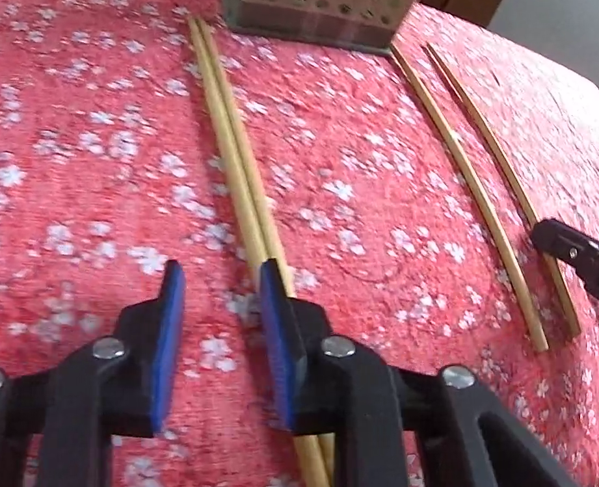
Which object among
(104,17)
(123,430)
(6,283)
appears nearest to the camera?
(123,430)

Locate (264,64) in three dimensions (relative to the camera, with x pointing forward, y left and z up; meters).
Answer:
(0.218, 0.018, 0.105)

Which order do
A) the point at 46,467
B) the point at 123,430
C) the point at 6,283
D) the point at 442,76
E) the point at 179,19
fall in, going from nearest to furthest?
the point at 46,467 < the point at 123,430 < the point at 6,283 < the point at 179,19 < the point at 442,76

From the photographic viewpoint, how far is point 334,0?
0.729 ft

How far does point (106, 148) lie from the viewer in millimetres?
151

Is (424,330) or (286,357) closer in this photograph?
(286,357)

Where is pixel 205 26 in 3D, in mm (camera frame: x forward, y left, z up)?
(213, 54, 132)

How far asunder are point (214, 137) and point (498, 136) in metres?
0.224

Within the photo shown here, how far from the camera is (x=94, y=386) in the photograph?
6.5cm

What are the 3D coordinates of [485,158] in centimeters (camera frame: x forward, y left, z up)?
(25.3, -13.1, 5.3)

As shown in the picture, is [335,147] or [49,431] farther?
[335,147]

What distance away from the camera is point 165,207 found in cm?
14.9

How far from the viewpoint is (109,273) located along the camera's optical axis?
12.8 centimetres

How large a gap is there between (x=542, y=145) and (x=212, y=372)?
1.101 ft

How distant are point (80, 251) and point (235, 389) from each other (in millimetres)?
72

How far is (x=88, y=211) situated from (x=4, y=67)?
0.104m

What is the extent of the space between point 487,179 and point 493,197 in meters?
0.015

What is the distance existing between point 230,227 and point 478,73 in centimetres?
31.0

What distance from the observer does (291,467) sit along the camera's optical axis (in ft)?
0.392

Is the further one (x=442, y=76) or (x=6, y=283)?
(x=442, y=76)

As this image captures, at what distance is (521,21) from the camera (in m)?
1.511

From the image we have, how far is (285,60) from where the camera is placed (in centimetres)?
22.7

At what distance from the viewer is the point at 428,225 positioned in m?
0.197
